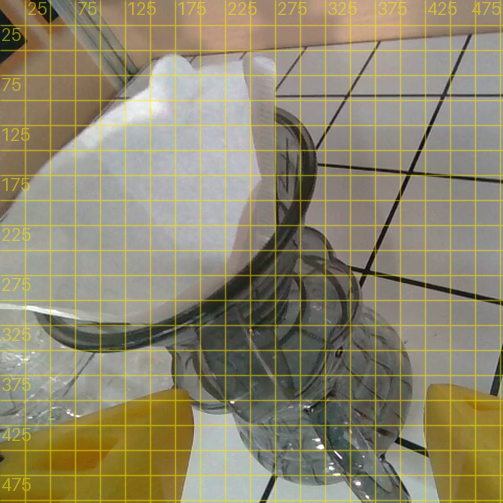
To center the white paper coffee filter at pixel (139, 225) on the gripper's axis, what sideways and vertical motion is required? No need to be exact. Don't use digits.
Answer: Left by sixty-one millimetres, up by thirteen millimetres.
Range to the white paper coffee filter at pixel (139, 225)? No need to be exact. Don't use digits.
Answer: One hundred fifty-five millimetres.
